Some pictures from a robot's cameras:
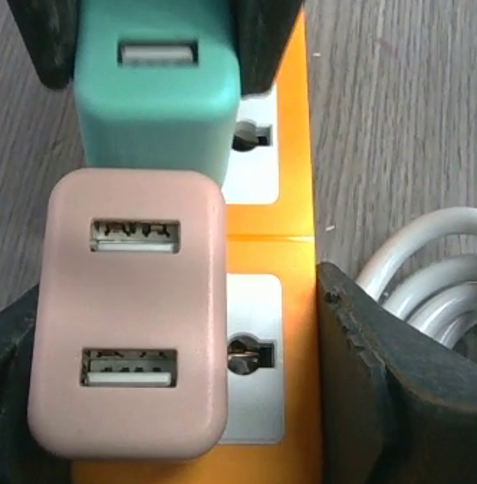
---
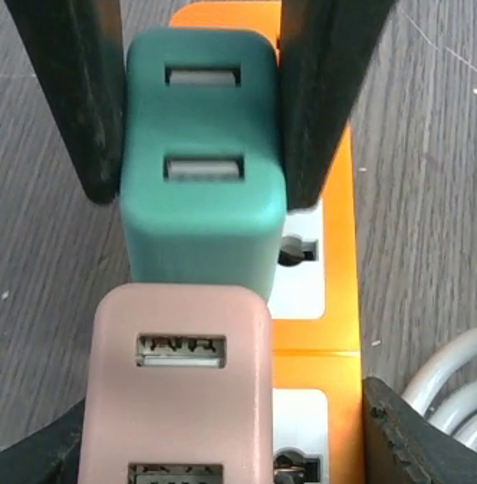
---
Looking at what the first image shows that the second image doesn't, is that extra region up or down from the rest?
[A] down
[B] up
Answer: A
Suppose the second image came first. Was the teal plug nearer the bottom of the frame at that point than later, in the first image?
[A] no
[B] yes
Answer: B
